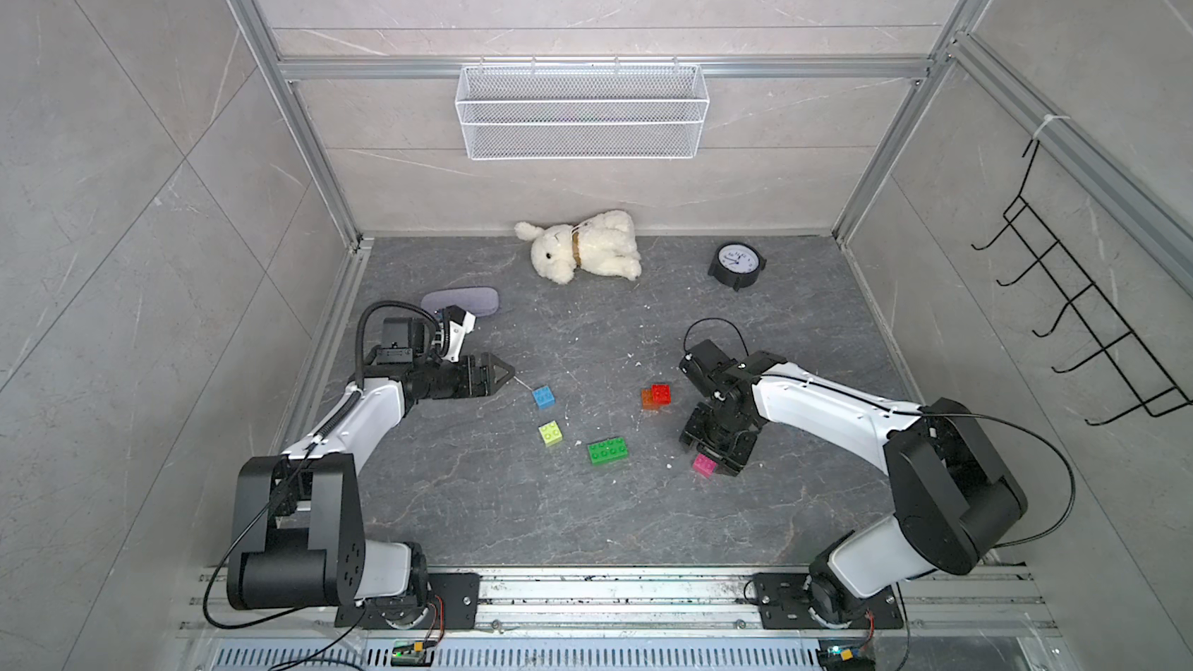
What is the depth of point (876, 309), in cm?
115.4
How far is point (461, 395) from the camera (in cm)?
79.3
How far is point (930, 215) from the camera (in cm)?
99.5
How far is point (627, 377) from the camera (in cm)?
98.9
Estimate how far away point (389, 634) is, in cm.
73.1
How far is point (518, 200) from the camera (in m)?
1.18
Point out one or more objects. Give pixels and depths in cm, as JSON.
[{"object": "lime lego brick", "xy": [551, 432], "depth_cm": 90.1}, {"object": "white plush dog toy", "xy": [604, 240], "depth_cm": 107.7}, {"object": "black round clock", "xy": [736, 265], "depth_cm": 113.2}, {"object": "white vented cable tray", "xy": [237, 655], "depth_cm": 71.7}]
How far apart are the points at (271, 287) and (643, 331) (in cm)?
71.7
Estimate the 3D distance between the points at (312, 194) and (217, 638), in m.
0.79
